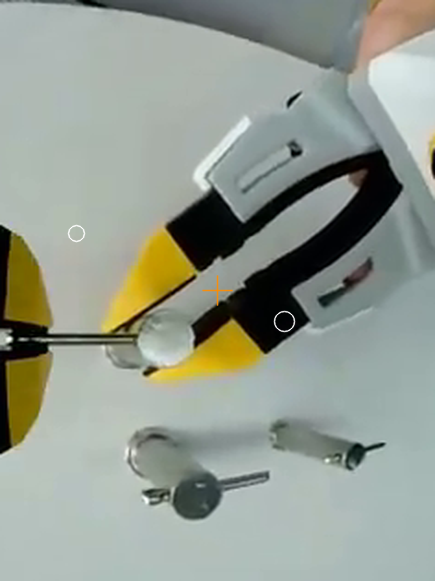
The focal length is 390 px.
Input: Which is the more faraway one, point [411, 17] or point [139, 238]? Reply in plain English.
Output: Of point [411, 17] and point [139, 238], the camera is farther from point [139, 238].
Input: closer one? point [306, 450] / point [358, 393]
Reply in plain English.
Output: For point [306, 450] versus point [358, 393], closer to the camera is point [306, 450].
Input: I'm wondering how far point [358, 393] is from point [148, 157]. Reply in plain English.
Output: The segment joining point [148, 157] and point [358, 393] has a length of 19.6 centimeters.
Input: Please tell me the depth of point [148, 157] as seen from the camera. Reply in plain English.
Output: The range from the camera to point [148, 157] is 20.3 centimeters.
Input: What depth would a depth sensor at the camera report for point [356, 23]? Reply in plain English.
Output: From the lens, point [356, 23] is about 26.8 centimeters away.
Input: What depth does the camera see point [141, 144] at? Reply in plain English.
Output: The range from the camera to point [141, 144] is 20.2 centimeters.
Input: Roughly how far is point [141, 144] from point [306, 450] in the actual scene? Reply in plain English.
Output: The distance from point [141, 144] to point [306, 450] is 18.3 centimeters.
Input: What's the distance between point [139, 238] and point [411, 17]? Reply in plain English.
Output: A straight line from point [139, 238] to point [411, 17] would be 16.7 centimeters long.
